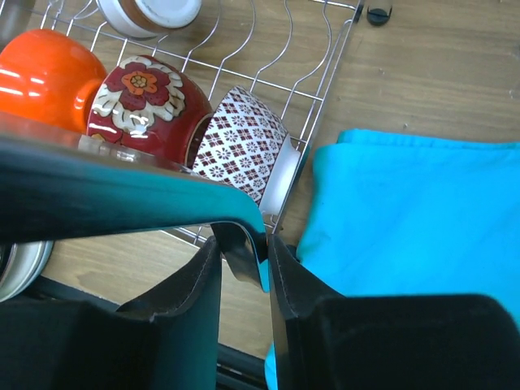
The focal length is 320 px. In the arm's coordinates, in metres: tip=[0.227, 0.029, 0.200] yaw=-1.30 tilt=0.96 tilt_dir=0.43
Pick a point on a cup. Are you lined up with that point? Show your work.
Cup: at (248, 153)
Going straight down, the gripper lands at: (249, 238)
Error right in the image ≈ -0.016 m
Error up in the image ≈ 0.052 m
Image right, in the arm's axes = (cos(yaw), sin(yaw)) = (cos(-1.30), sin(-1.30)) = (0.267, -0.964)
Image up, in the arm's axes = (-sin(yaw), cos(yaw)) = (0.964, 0.267)
Move = error right · image right + error up · image up = -0.016 · (0.267, -0.964) + 0.052 · (0.964, 0.267) = (0.046, 0.029) m
Target = tip + move = (0.227, 0.029) + (0.046, 0.029) = (0.273, 0.058) m
Length of the move = √(0.046² + 0.029²) = 0.054 m
Lined up (within 0.02 m)? 0.054 ≥ 0.02, so no
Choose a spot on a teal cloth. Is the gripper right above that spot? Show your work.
Teal cloth: at (414, 215)
Going straight down, the gripper lands at: (249, 238)
Error right in the image ≈ 0.109 m
Error up in the image ≈ 0.010 m
Image right, in the arm's axes = (cos(yaw), sin(yaw)) = (cos(-1.30), sin(-1.30)) = (0.267, -0.964)
Image up, in the arm's axes = (-sin(yaw), cos(yaw)) = (0.964, 0.267)
Move = error right · image right + error up · image up = 0.109 · (0.267, -0.964) + 0.010 · (0.964, 0.267) = (0.039, -0.102) m
Target = tip + move = (0.227, 0.029) + (0.039, -0.102) = (0.266, -0.073) m
Length of the move = √(0.039² + (-0.102)²) = 0.109 m
Lined up (within 0.02 m)? 0.109 ≥ 0.02, so no
